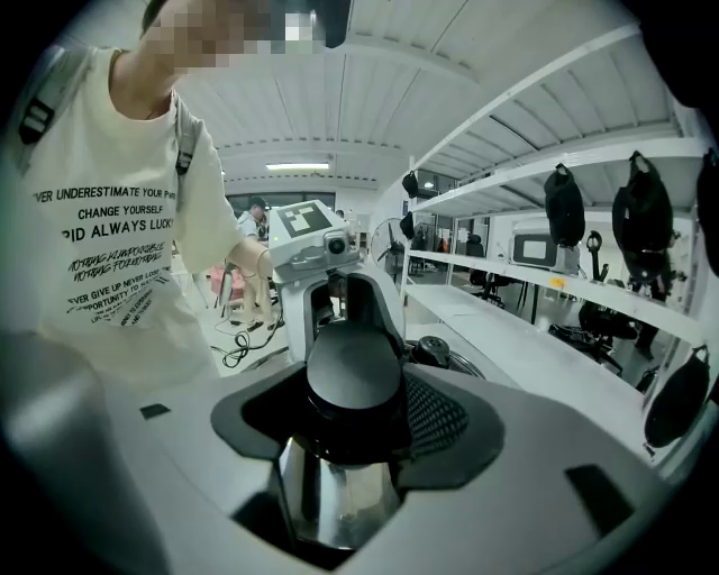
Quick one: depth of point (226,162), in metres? Close to 2.697 metres.
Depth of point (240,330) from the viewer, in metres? Depth: 1.931 metres.
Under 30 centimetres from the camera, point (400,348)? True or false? True
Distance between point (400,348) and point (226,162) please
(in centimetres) Roughly 471.3 centimetres in a straight line.
